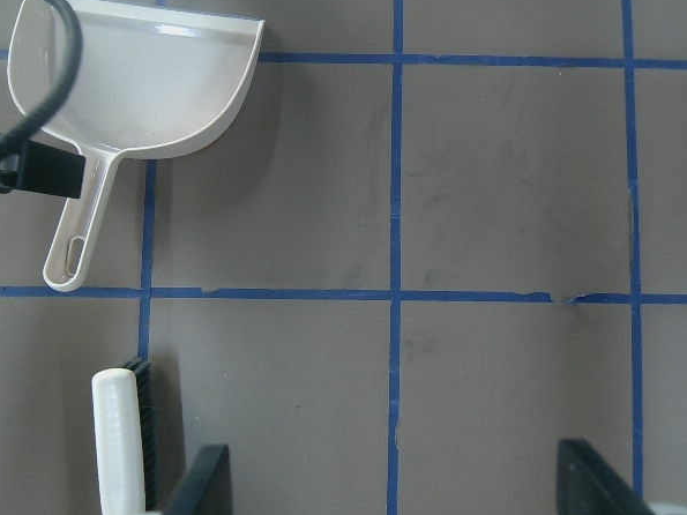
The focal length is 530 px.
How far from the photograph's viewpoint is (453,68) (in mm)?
533

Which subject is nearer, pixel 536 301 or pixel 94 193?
pixel 94 193

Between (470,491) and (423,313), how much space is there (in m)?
0.174

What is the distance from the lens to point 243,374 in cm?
51.6

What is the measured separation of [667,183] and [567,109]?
0.406 ft

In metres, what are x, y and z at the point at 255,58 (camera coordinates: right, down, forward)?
(-0.085, -0.193, 0.520)

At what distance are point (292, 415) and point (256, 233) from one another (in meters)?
0.178

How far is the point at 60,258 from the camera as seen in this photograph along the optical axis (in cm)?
45.4

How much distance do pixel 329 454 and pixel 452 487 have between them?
0.396 ft

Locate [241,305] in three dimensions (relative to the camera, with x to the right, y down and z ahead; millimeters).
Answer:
(-98, 46, 520)

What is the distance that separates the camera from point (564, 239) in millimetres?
520

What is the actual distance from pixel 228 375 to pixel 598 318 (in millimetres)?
364

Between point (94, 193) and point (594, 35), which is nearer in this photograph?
point (94, 193)

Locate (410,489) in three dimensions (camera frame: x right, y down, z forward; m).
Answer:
(0.064, 0.220, 0.507)

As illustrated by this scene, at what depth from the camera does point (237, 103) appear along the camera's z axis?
20.03 inches

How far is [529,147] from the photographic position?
52.7cm

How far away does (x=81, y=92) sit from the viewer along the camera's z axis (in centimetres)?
53.3

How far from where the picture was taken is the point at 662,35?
0.533 meters

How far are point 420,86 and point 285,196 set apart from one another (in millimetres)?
175

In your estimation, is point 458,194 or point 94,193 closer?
point 94,193

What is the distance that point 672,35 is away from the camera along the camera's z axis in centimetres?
53.2
